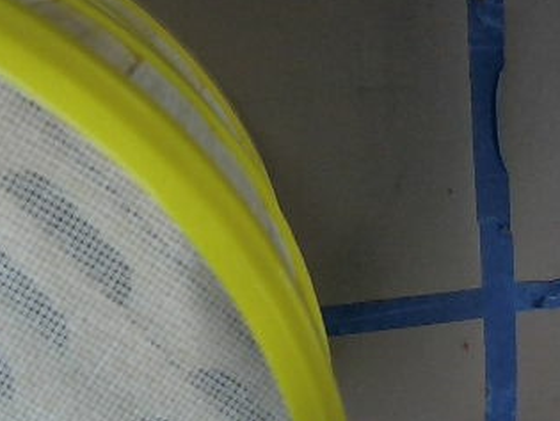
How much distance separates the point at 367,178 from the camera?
24.2 cm

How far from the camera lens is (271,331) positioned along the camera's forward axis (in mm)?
119

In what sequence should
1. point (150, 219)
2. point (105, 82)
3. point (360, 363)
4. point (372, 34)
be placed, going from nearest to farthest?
point (105, 82) < point (150, 219) < point (372, 34) < point (360, 363)

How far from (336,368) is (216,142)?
0.487 feet

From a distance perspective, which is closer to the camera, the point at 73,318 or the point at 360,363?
the point at 73,318

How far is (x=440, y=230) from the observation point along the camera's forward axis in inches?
9.74

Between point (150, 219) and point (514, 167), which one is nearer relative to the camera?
point (150, 219)

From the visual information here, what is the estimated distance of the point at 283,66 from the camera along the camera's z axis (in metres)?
0.231

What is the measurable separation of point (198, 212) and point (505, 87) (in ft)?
0.491

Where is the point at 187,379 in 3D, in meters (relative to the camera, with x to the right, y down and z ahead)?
(-0.017, 0.031, 0.153)

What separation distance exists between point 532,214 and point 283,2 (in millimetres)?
97

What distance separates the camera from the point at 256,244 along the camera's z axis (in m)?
0.117

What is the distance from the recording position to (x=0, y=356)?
154 mm

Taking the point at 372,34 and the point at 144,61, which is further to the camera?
the point at 372,34

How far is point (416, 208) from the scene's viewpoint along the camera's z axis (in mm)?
245

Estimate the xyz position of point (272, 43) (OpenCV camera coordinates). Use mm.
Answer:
(-2, -46, 229)

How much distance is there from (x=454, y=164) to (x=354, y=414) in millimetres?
86

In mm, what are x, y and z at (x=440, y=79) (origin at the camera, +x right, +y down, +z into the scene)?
(45, -37, 235)

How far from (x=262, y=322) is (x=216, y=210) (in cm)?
1.8

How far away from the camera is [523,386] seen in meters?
0.264

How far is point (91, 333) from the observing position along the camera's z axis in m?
0.151

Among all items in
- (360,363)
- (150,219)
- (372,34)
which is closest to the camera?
(150,219)

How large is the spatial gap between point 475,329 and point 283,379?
14.9 cm
